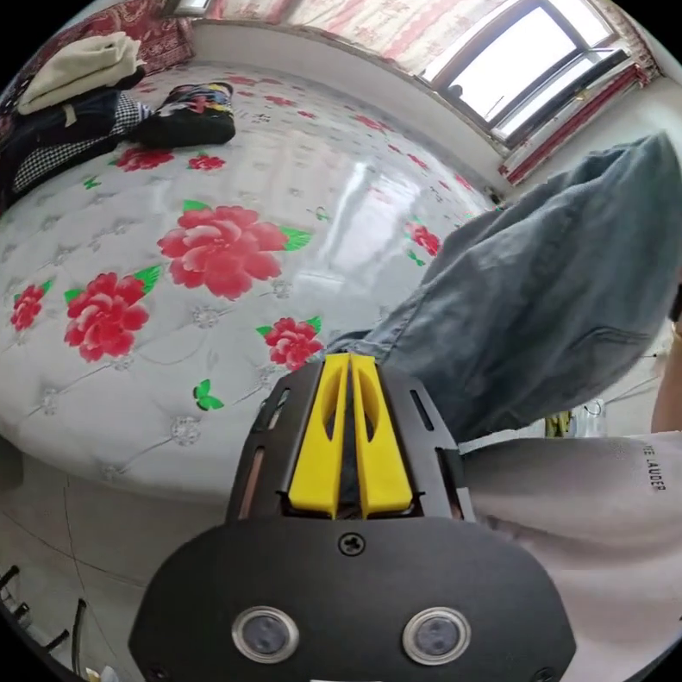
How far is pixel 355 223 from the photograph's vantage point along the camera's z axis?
1.694 feet

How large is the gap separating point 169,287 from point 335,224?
0.344 m

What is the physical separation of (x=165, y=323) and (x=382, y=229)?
0.501m

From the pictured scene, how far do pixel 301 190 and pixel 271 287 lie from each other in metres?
0.298

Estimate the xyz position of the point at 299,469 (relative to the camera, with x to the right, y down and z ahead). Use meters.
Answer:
(-0.013, 0.039, 0.067)

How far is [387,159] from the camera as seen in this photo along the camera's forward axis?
0.860 meters

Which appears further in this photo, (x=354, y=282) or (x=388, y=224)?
(x=388, y=224)

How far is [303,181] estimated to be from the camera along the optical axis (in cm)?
50.8

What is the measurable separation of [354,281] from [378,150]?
869mm

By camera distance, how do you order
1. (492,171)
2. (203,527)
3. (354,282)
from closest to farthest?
(203,527) → (354,282) → (492,171)

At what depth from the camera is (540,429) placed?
1.780 feet

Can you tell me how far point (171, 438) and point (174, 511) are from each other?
82 mm

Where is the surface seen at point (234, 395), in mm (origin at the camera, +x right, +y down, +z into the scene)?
(-124, 61, 261)

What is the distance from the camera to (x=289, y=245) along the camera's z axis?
1.305 ft

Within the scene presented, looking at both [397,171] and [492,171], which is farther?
[492,171]

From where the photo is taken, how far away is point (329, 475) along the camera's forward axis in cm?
6.5

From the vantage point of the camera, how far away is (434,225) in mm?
732

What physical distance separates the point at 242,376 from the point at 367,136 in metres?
1.221

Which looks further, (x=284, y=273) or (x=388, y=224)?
(x=388, y=224)

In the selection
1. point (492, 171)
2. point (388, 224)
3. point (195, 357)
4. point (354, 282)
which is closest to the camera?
point (195, 357)

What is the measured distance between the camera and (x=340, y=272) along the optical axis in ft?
1.386

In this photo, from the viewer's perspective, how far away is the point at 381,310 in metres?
0.428

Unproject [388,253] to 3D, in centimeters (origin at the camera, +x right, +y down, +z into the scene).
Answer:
(10.5, -20.0, 52.2)
